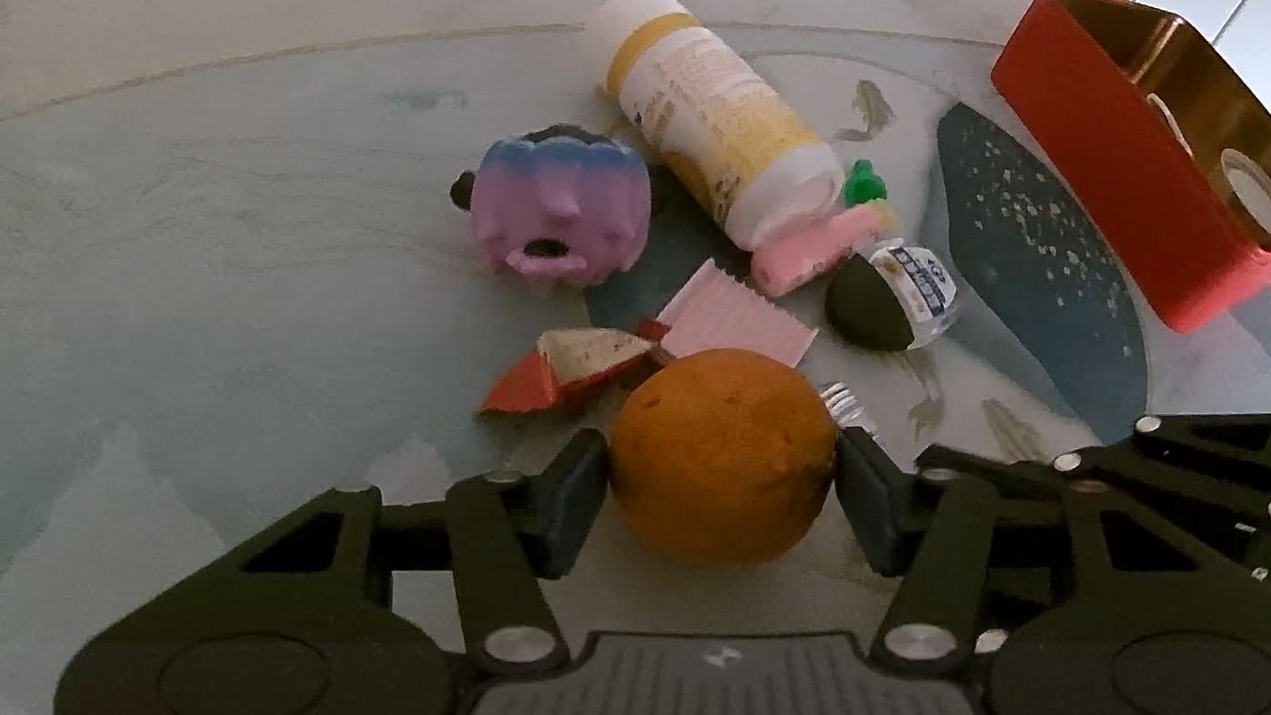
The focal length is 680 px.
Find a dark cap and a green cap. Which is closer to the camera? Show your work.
Dark cap: pixel (869, 304), depth ≈ 22.0 cm
Green cap: pixel (866, 187), depth ≈ 25.4 cm
Compare the depths: 22.0 < 25.4
Answer: dark cap
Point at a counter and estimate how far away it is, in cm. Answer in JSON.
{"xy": [226, 239], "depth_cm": 18.8}
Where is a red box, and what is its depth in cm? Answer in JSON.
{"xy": [1120, 156], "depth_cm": 28.1}
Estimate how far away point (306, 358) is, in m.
0.18
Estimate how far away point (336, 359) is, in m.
0.18
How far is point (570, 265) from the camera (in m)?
0.18
